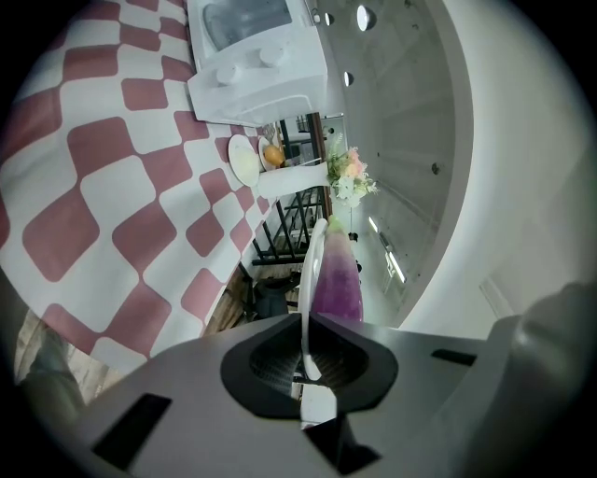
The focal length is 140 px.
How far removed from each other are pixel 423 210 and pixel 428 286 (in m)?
1.93

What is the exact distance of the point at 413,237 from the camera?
2937 mm

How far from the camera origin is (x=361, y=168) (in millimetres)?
365

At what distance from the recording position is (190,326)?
17.2 centimetres

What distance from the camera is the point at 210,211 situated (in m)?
0.25

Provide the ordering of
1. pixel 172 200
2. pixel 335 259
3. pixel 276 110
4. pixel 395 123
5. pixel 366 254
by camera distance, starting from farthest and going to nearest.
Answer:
pixel 366 254 > pixel 395 123 > pixel 276 110 > pixel 172 200 > pixel 335 259

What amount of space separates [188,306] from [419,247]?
3925 mm

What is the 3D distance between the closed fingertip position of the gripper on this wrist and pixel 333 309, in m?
0.02

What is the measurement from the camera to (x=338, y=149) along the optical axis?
36.1cm

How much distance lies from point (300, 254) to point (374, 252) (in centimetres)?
427.2

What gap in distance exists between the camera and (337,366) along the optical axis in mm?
69

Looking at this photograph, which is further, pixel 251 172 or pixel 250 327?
pixel 251 172

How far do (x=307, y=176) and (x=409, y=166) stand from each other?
3725 mm

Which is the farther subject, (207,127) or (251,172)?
(251,172)

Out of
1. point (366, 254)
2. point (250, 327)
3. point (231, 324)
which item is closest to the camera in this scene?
point (250, 327)

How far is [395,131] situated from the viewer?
270.3 centimetres

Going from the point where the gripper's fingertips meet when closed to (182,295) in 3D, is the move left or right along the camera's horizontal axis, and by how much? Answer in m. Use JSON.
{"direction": "left", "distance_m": 0.189}

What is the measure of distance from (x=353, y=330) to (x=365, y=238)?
548.1 centimetres

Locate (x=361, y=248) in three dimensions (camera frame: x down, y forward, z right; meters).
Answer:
(0.299, 4.966, 2.272)

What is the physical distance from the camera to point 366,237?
4.99m

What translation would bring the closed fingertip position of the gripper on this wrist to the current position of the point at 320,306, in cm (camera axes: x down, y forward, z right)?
(0.3, 0.4, 1.0)

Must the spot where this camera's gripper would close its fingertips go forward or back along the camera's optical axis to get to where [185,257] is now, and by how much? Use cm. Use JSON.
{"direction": "forward", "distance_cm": 7.8}

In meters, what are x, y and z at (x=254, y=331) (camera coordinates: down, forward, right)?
(0.056, 0.076, -0.028)

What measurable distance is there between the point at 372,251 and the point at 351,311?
5.38m

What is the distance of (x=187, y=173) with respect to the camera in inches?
7.58

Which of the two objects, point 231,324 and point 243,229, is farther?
point 231,324

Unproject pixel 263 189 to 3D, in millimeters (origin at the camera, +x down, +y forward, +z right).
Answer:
(-171, 441, -120)
